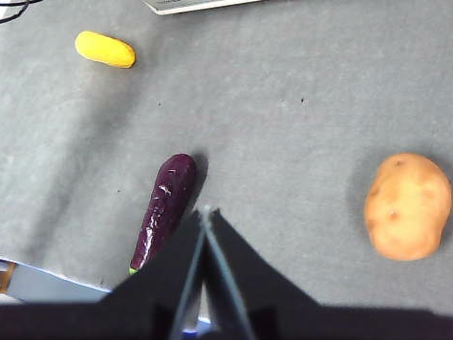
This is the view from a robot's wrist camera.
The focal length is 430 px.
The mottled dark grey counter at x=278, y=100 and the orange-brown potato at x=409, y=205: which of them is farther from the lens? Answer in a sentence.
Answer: Comparing how far the mottled dark grey counter at x=278, y=100 and the orange-brown potato at x=409, y=205 are from the camera, the farther is the mottled dark grey counter.
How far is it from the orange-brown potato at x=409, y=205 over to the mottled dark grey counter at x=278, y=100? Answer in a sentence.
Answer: The Euclidean distance from the orange-brown potato at x=409, y=205 to the mottled dark grey counter at x=278, y=100 measures 21.1cm.
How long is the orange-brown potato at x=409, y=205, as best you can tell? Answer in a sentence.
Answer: The actual length of the orange-brown potato at x=409, y=205 is close to 9.1cm.
